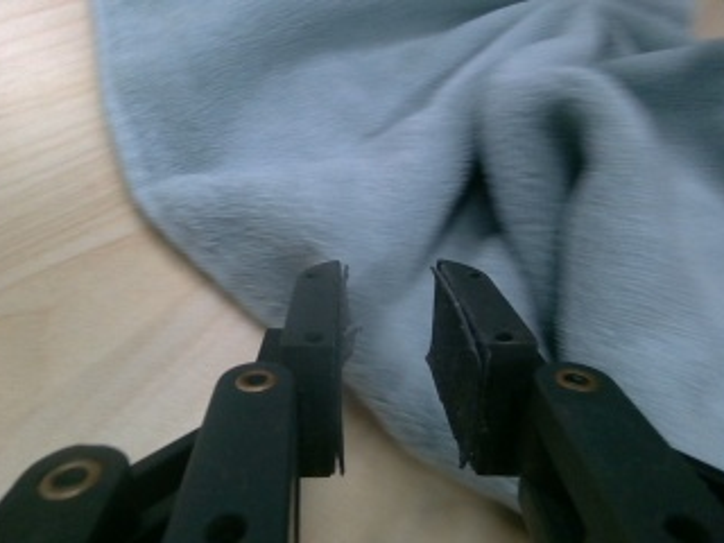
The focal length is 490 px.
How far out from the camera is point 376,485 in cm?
12.4

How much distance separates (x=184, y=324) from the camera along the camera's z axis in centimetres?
13.3

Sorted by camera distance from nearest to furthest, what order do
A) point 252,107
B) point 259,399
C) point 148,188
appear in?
point 259,399 < point 148,188 < point 252,107

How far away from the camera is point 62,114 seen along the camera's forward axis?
15.9cm

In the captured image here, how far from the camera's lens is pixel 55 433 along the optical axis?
4.34 inches

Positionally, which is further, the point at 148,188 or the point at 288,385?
the point at 148,188

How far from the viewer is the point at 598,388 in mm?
71

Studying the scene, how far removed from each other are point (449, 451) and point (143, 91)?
0.502ft

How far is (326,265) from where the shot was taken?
0.11m

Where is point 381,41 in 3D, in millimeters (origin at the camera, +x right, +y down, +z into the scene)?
(8, -102, 218)

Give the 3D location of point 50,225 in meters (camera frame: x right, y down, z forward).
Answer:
(-0.089, -0.013, 0.137)

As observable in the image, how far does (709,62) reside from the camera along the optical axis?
21.1 centimetres

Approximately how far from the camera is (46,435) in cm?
10.9

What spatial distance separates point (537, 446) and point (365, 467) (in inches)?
2.49

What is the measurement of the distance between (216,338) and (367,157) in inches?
3.21

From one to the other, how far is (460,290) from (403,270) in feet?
0.17

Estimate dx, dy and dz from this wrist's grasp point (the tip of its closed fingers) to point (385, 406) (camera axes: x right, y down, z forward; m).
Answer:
(0.000, 0.023, -0.002)

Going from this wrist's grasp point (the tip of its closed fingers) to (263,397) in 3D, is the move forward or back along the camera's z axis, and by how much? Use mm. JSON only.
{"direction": "back", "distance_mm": 47}

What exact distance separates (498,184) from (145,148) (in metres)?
0.12

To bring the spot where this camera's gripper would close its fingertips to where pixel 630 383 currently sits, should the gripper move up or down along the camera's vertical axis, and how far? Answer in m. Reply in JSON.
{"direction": "down", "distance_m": 0.022}

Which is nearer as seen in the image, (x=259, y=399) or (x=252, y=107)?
(x=259, y=399)

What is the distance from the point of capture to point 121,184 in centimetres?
15.1

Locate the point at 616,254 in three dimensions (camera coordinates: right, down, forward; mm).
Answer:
(76, -5, 149)

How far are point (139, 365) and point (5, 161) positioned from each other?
7.9 cm

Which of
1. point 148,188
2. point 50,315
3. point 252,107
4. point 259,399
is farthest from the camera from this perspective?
point 252,107

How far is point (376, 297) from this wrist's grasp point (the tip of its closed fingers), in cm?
1.9

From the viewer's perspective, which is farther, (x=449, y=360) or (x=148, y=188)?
(x=148, y=188)
